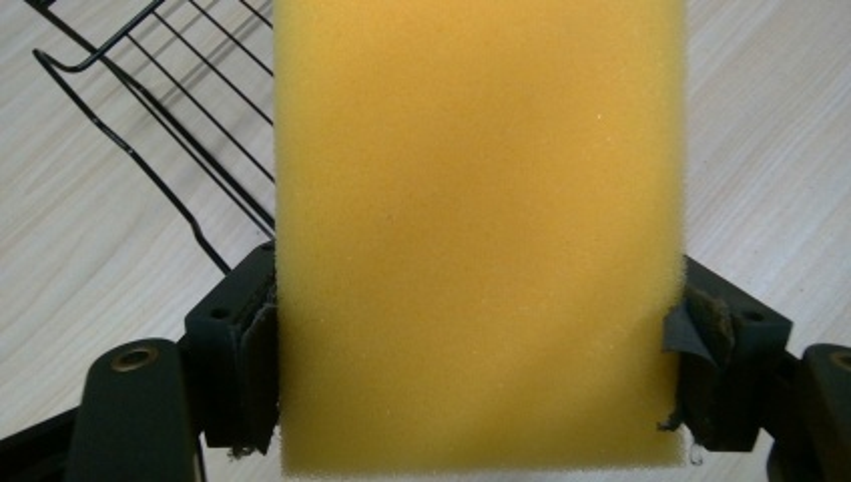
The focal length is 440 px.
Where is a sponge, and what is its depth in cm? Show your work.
Position in the image: (480, 231)
Opposite edges: (277, 237), (681, 237)
Apparent span = 681 − 277 = 404 px
Actual span ≈ 6.9 cm
Distance from the camera = focal length × actual span / apparent span = 440 × 6.9 / 404 = 7.5 cm
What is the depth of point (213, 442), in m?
0.071
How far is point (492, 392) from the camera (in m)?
0.073
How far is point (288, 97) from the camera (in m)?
0.071
